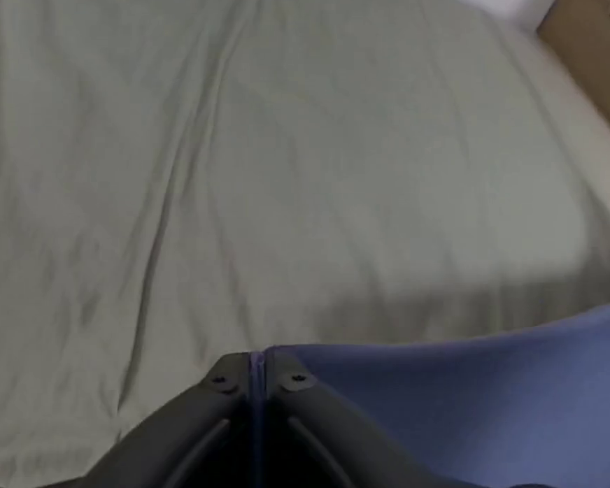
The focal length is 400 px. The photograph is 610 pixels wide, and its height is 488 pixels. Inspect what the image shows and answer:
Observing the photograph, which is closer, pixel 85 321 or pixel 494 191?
pixel 85 321

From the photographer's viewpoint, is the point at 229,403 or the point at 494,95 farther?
the point at 494,95

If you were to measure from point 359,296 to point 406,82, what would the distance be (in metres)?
0.300

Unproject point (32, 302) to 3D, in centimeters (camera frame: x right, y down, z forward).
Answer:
(-14.9, 3.7, 18.5)

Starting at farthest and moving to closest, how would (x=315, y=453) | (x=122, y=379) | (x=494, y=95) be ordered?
1. (x=494, y=95)
2. (x=122, y=379)
3. (x=315, y=453)

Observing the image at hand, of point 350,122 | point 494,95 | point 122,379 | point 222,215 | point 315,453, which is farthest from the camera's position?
point 494,95

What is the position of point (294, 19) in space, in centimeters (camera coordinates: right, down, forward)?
(-0.8, -27.8, 44.2)

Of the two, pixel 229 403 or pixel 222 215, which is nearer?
pixel 229 403

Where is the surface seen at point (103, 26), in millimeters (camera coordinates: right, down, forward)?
(-203, -220, 326)

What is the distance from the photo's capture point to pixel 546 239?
37.1cm

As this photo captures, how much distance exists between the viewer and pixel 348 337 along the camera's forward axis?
24.4 centimetres

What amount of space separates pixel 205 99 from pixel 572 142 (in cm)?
57.8

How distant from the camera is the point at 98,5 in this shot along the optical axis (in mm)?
344

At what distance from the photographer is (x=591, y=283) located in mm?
364

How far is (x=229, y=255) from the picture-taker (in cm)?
24.5

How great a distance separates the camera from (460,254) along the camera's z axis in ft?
1.034

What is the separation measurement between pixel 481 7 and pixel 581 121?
1.450ft

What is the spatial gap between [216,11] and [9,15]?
242mm

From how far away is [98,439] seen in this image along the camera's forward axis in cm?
16.6

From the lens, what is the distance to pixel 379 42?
480mm

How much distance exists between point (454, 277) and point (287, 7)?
39.6 cm

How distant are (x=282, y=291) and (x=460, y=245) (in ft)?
0.539

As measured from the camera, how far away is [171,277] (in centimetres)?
22.4
